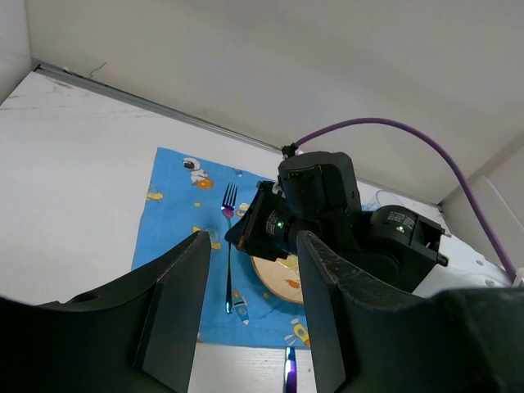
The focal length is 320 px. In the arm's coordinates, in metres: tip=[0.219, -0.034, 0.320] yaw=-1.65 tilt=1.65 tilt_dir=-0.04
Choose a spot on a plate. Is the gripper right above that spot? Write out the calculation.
Plate: pixel (279, 274)
Going straight down, the gripper lands: below the picture
Offset right in the picture: about 0.181 m
Offset up in the picture: about 0.198 m
Picture right, in the arm's axes = (cos(yaw), sin(yaw)) = (cos(-1.65), sin(-1.65)) = (-0.079, -0.997)
Picture up, in the arm's axes = (-sin(yaw), cos(yaw)) = (0.997, -0.079)
Move = offset right * picture right + offset up * picture up = 0.181 * (-0.079, -0.997) + 0.198 * (0.997, -0.079) = (0.183, -0.196) m
Target = tip + move = (0.219, -0.034) + (0.183, -0.196) = (0.402, -0.230) m
Distance to move = sqrt(0.183^2 + (-0.196)^2) = 0.268 m
Lined up (within 0.02 m)? 0.268 >= 0.02, so no
